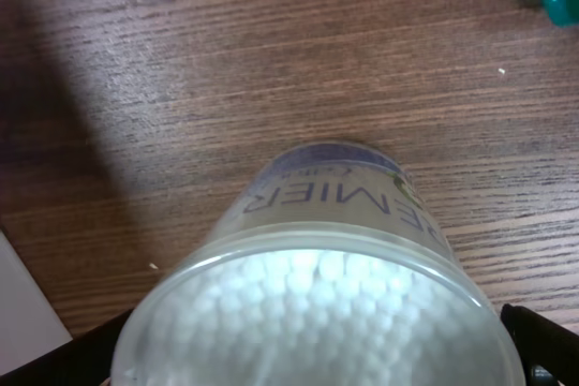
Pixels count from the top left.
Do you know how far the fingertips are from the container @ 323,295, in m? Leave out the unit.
0.035
